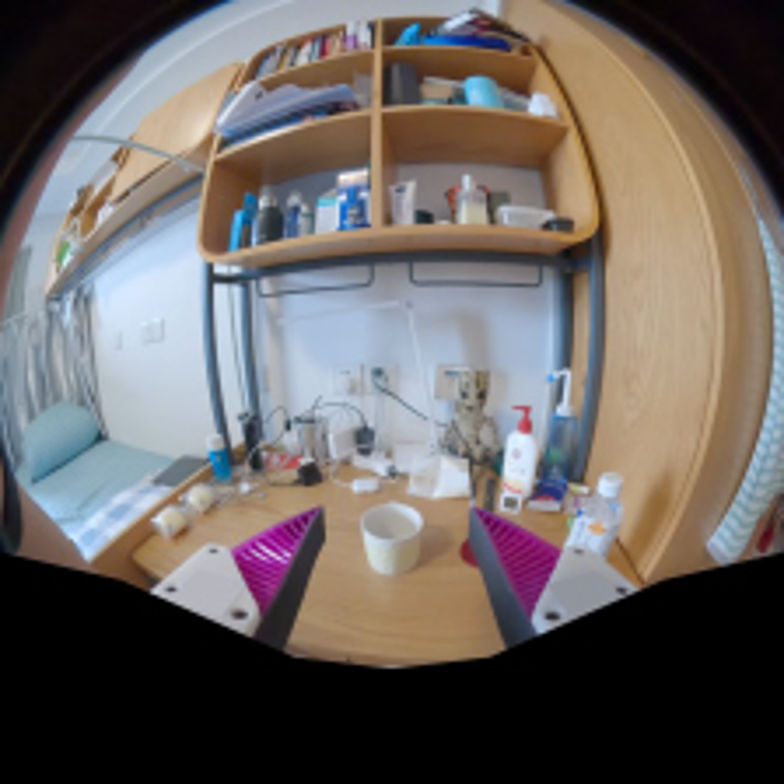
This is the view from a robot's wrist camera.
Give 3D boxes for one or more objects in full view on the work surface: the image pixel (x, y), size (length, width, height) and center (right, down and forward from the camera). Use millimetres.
- white cup: [393, 533], [87, 84, 83], [-2, 226, 422] mm

